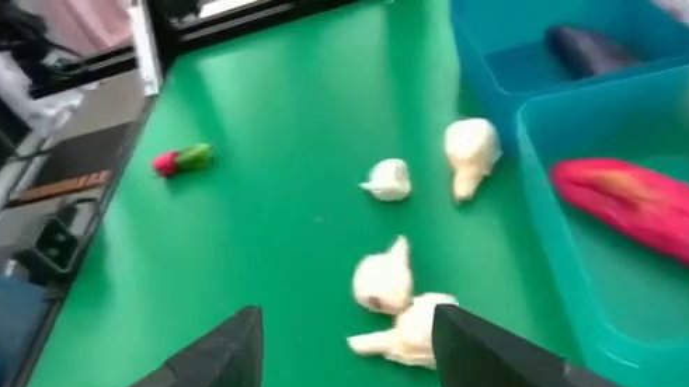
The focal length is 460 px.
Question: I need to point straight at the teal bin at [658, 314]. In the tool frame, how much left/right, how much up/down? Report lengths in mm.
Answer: right by 191mm, down by 66mm

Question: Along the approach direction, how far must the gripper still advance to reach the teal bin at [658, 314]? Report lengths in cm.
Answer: approximately 13.1cm

